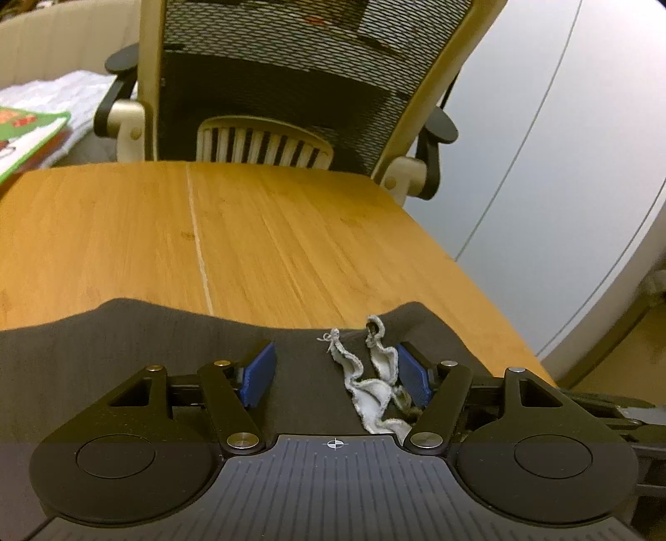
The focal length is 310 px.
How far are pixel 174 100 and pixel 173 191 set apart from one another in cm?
19.2

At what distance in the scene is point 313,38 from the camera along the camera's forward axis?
0.304 metres

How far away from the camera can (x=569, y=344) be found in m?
0.579

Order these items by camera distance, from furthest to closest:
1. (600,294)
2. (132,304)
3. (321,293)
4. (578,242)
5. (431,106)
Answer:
(578,242)
(600,294)
(431,106)
(321,293)
(132,304)

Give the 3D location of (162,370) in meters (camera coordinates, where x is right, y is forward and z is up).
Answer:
(-0.056, 0.086, -0.031)

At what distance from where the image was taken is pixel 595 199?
18.13 inches

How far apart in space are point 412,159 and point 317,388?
41.0 centimetres

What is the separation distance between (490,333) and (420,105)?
32.6 centimetres

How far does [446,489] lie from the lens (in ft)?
0.150

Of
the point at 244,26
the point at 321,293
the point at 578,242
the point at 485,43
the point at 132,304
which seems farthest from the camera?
the point at 485,43

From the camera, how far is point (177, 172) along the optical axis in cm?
29.1

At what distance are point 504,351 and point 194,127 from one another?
1.510 feet

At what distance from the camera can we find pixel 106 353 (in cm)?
11.3

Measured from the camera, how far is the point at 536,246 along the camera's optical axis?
2.000 ft

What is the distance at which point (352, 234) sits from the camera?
0.994 feet

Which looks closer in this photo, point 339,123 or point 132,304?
point 132,304

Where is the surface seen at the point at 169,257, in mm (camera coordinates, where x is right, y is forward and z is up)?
(-118, 200, 12)

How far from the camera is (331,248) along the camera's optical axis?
273mm

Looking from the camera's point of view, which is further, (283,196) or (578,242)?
(578,242)

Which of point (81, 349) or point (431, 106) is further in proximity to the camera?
point (431, 106)

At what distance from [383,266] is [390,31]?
0.296 meters

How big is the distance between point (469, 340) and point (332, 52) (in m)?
0.364

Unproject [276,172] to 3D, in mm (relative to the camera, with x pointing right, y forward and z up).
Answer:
(-72, 362, 125)
